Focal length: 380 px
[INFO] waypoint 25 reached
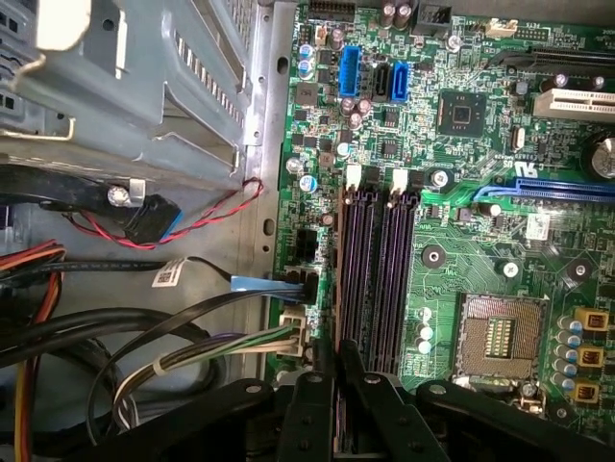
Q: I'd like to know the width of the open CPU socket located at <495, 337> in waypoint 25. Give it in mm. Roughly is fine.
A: I'd put it at 43mm.
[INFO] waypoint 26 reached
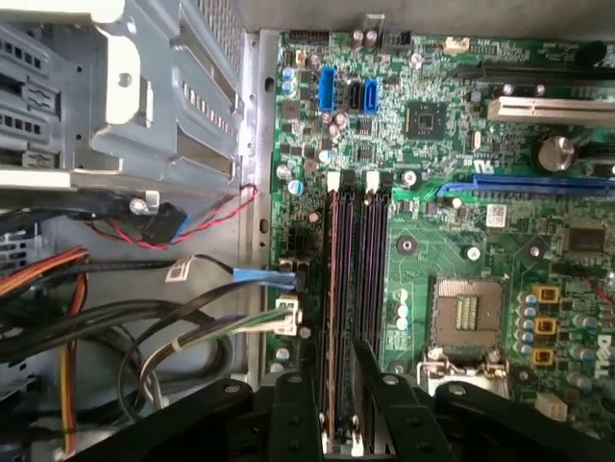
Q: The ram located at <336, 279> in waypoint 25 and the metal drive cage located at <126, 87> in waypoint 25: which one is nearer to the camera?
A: That would be the metal drive cage.
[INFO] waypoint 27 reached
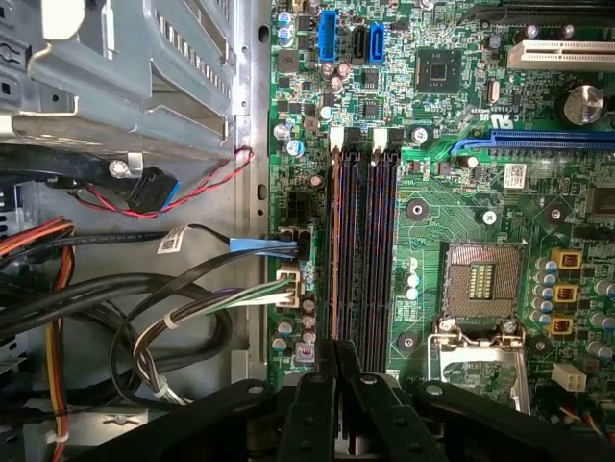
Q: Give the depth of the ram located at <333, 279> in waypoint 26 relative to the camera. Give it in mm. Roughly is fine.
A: I'd estimate 215mm.
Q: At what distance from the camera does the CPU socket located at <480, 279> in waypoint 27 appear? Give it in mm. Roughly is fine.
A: Estimated at 209mm.
